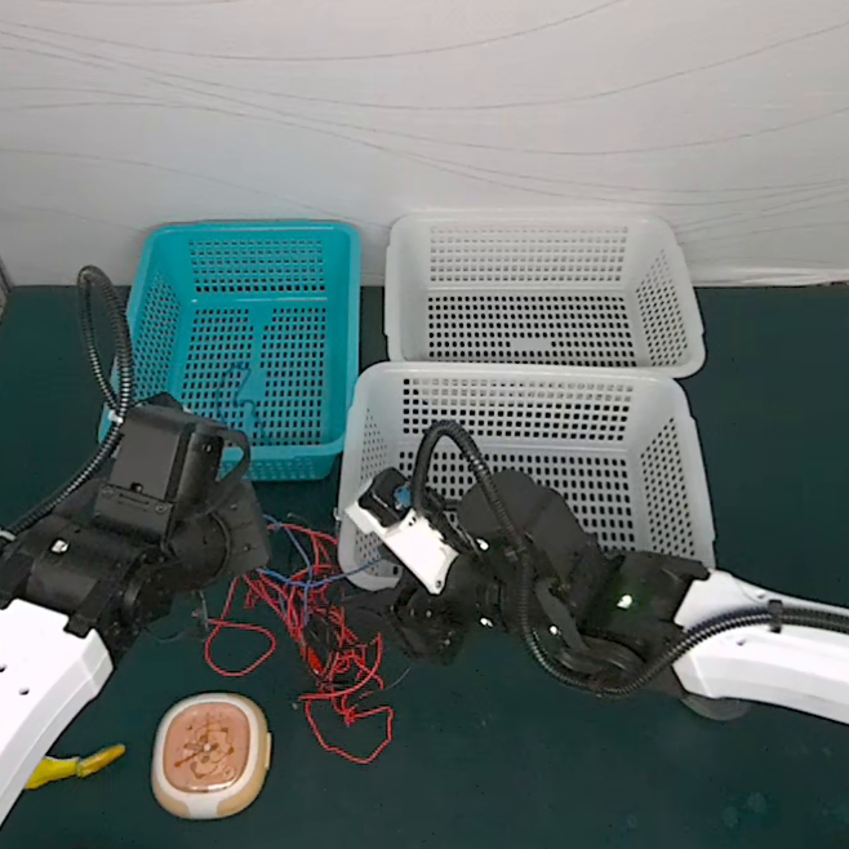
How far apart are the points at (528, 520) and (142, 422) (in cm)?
24.7
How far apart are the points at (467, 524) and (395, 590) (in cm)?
11.3
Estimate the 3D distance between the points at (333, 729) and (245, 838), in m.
0.11
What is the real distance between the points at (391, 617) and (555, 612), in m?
0.14
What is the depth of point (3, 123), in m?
1.08
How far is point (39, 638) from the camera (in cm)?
49.4
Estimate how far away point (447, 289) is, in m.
1.23
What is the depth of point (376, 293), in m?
1.10
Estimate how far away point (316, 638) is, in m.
0.90
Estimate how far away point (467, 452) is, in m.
0.56
